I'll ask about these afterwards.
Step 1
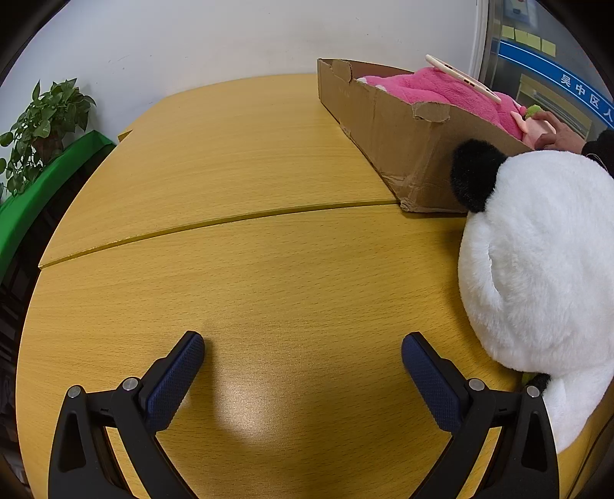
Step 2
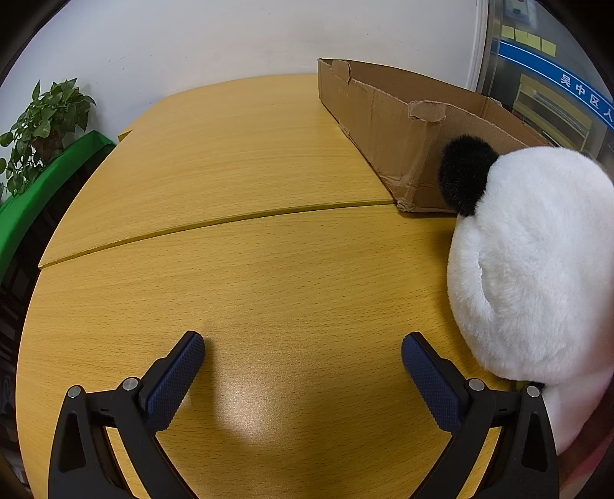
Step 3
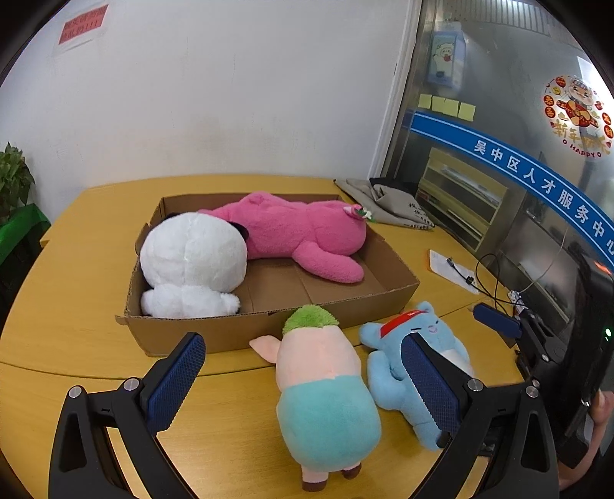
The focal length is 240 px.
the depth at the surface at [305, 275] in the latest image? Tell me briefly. Around 449mm.
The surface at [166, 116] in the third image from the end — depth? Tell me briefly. Roughly 379mm from the viewpoint.
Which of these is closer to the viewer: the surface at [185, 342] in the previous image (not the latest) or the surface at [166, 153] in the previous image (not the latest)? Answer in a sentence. The surface at [185, 342] in the previous image (not the latest) sits closer.
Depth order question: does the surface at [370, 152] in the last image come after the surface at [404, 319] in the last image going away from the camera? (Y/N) Y
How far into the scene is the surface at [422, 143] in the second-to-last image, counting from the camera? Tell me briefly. Estimated at 123mm.
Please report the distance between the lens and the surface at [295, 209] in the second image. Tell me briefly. 175mm, roughly.
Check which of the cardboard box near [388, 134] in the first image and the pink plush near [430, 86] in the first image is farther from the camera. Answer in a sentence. My answer is the pink plush.
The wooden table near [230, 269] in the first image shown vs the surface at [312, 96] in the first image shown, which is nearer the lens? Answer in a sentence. The nearer one is the wooden table near [230, 269] in the first image shown.
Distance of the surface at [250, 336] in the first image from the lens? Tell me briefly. About 118mm from the camera.
